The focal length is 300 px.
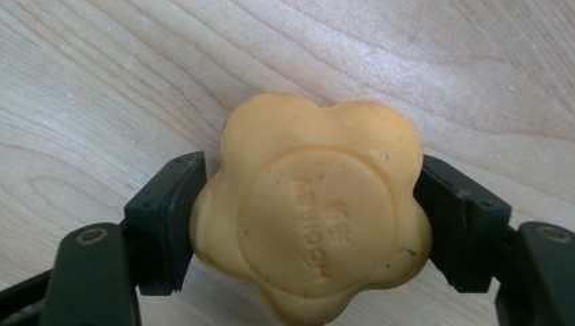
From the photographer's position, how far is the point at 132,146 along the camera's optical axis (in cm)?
10.2

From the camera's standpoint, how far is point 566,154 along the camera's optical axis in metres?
0.104

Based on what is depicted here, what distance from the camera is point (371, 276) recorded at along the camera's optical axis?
69mm

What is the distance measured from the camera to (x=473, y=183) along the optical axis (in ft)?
0.249

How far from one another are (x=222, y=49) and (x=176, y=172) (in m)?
0.042

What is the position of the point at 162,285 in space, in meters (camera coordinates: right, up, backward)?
(-0.030, -0.029, -0.070)

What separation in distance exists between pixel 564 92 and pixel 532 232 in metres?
0.064

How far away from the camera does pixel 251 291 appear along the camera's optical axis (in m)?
0.118

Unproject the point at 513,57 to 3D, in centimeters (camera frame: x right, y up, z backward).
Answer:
(7.3, 3.4, -9.5)

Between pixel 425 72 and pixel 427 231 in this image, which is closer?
pixel 427 231

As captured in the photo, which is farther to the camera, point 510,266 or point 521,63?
point 521,63

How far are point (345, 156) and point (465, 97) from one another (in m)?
0.062

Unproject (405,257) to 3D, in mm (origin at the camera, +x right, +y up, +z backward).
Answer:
(28, -22, -71)

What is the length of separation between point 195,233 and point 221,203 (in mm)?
12

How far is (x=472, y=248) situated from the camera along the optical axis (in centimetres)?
7.0

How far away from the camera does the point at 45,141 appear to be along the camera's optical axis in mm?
102

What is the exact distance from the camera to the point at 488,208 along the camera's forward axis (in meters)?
0.067

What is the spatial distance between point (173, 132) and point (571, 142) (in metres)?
0.138

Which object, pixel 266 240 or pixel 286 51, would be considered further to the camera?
pixel 286 51

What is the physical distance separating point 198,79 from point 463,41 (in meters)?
0.086

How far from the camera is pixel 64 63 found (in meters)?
0.095
